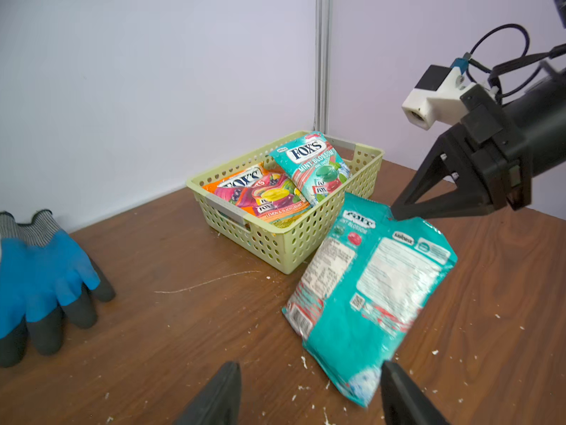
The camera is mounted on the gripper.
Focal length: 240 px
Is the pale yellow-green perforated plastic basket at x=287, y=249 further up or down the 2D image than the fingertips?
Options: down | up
up
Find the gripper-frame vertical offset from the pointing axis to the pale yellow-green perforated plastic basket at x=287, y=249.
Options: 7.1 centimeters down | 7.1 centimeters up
7.1 centimeters down
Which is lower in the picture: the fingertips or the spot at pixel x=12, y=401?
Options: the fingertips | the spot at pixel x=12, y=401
the spot at pixel x=12, y=401
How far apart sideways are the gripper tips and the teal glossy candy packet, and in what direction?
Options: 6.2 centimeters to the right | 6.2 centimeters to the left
6.2 centimeters to the right
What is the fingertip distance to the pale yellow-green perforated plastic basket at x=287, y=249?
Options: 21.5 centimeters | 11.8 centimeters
21.5 centimeters
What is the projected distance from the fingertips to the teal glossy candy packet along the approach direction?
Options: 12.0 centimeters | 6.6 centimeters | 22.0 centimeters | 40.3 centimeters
12.0 centimeters
